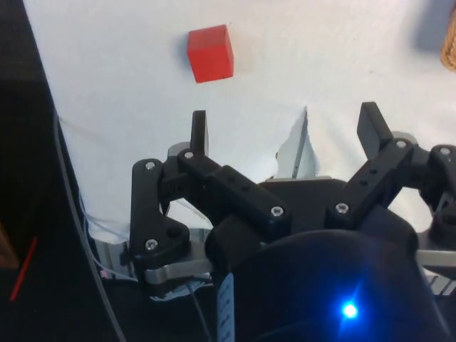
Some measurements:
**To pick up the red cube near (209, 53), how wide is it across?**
about 5.5 centimetres

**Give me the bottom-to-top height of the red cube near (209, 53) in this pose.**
about 5.8 centimetres

